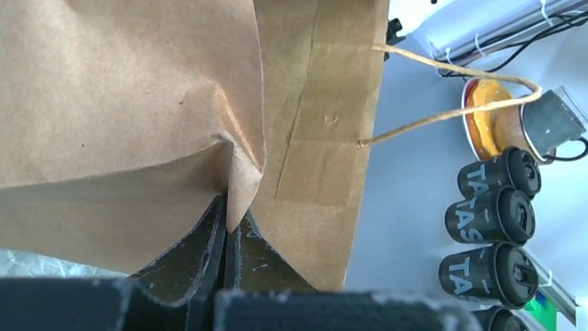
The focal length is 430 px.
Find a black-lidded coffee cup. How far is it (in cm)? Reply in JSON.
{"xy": [514, 168], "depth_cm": 64.9}
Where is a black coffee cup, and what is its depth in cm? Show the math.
Location: (500, 215)
Opposite edges: (489, 241), (491, 191)
Apparent size = √((491 - 489)² + (241 - 191)²) = 50 px
Physical size ≈ 7.3 cm
Depth = focal length · physical size / apparent size = 430 · 7.3 / 50 = 62.8 cm
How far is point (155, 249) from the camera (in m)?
0.158
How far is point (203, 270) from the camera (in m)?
0.085
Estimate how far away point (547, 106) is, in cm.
72.1
